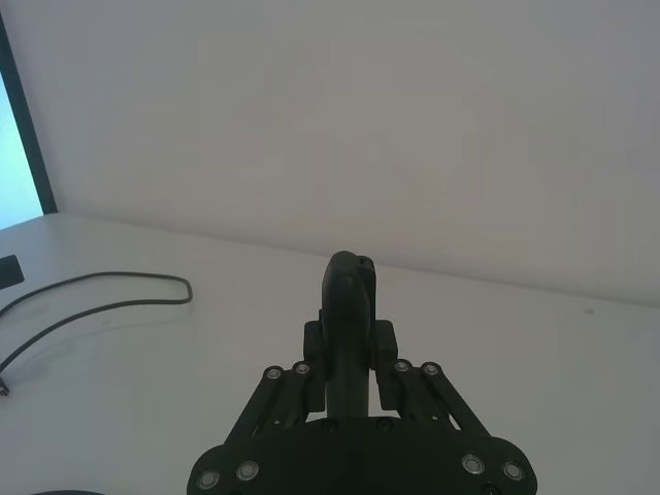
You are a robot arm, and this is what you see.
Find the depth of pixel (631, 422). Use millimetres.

348 millimetres

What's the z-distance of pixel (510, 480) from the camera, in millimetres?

94 millimetres

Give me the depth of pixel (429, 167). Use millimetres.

511 millimetres

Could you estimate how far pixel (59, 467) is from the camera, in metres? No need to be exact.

0.29 metres

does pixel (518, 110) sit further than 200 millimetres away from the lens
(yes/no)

yes

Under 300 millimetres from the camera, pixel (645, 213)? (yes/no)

no

